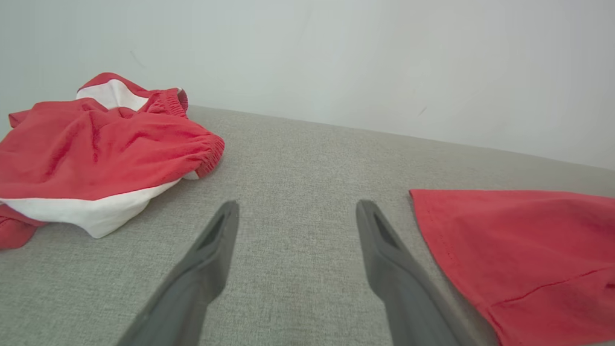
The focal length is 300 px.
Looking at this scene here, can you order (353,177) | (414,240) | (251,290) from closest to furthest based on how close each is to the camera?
1. (251,290)
2. (414,240)
3. (353,177)

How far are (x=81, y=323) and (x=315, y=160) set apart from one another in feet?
0.800

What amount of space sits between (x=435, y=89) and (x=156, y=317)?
0.644 meters

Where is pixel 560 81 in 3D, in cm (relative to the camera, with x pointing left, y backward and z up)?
(-50.2, -59.6, 18.2)

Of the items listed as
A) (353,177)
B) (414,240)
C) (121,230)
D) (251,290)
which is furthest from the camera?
(353,177)

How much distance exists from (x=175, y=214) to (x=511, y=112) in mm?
681

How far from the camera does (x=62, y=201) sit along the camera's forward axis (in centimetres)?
17.6

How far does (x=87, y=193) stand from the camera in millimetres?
193

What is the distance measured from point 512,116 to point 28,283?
78.5cm

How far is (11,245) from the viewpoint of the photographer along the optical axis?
0.178 metres

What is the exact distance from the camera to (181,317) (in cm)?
6.3

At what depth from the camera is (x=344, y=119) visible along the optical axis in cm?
62.9

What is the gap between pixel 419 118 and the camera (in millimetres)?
630

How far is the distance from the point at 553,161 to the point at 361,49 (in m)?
0.369

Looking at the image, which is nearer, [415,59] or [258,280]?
[258,280]

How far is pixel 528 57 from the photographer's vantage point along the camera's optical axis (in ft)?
1.884

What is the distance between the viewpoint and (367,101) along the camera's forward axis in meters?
0.612

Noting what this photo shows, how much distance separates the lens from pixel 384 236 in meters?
0.090

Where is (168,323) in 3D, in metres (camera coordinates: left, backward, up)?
(0.031, -0.061, -0.034)

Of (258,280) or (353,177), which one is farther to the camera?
(353,177)

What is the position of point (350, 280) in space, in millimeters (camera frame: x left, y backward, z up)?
(-31, -198, -75)

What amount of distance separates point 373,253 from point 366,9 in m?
0.552

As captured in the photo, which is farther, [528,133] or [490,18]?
[528,133]
